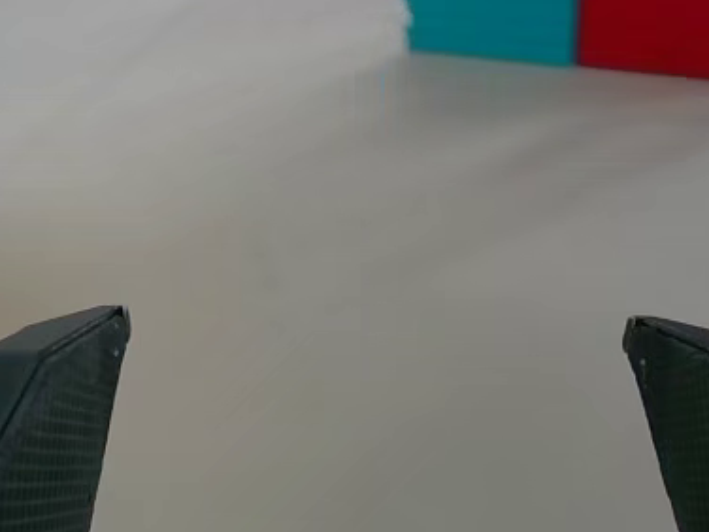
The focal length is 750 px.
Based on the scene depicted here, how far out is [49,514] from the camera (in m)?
0.071

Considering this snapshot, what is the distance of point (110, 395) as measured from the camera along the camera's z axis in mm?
94

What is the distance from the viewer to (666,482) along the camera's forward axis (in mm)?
95

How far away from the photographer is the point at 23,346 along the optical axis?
8.0cm

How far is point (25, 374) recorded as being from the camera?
0.072 meters

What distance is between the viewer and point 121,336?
99mm
